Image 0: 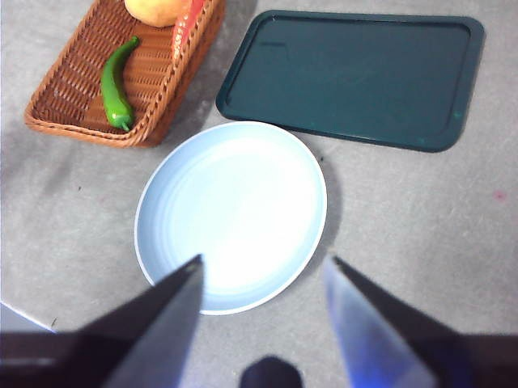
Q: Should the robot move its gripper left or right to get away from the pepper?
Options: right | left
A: right
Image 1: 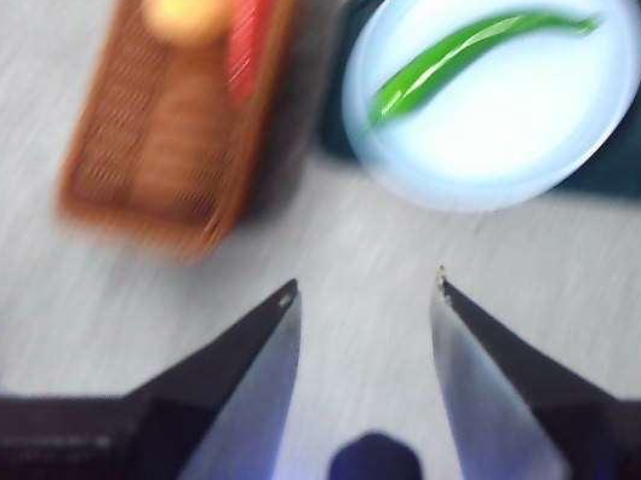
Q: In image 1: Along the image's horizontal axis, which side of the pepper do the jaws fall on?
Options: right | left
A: left
